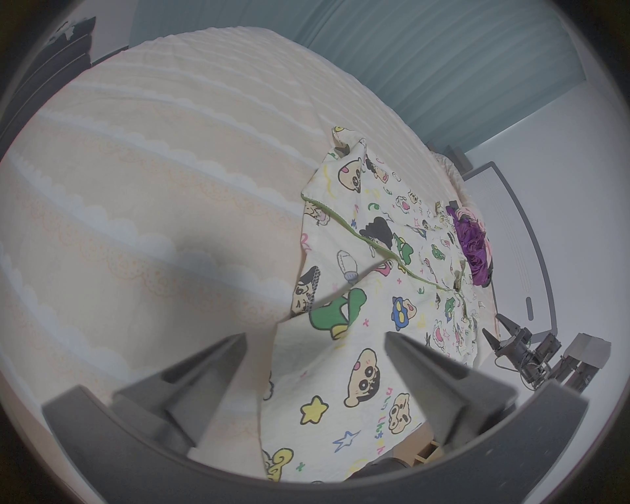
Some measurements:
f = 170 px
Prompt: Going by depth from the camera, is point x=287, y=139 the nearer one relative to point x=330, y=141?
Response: Yes.

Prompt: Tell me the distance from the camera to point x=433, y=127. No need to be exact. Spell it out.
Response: One thousand one hundred thirty-three millimetres.

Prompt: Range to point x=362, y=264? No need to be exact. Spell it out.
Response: One hundred seventy-seven millimetres.

